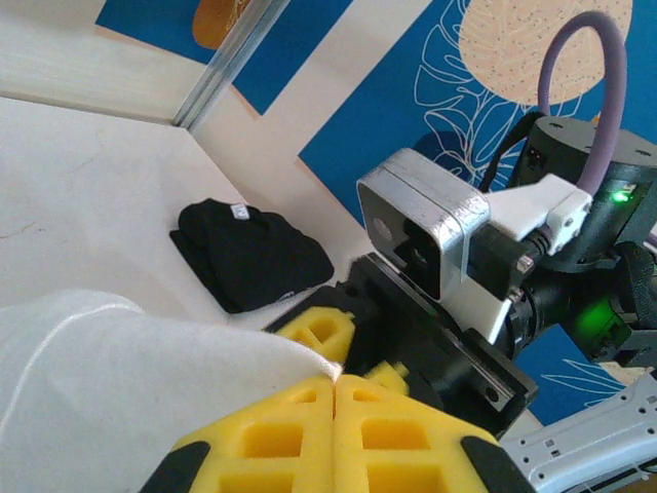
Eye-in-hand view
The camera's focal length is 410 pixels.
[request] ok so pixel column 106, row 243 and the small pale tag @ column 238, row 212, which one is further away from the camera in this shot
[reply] the small pale tag @ column 238, row 212
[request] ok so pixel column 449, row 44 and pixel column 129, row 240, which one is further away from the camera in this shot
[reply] pixel column 449, row 44
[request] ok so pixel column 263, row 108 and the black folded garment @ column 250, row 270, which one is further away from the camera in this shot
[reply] pixel column 263, row 108
